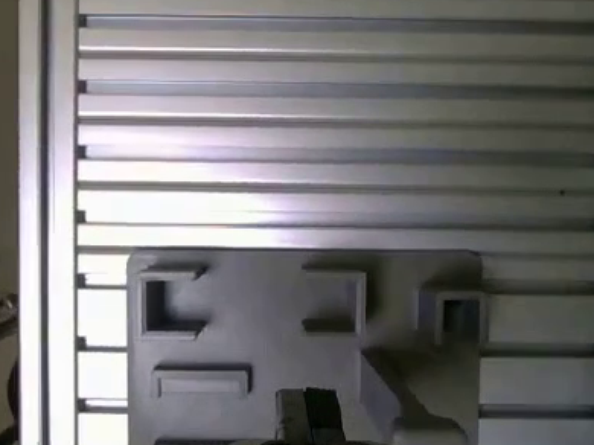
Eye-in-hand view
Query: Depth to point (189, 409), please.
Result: 14.2 inches
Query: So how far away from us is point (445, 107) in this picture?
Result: 14.8 inches
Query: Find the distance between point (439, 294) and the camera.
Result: 13.2 inches
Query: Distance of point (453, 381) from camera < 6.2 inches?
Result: No
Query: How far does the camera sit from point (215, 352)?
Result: 14.3 inches
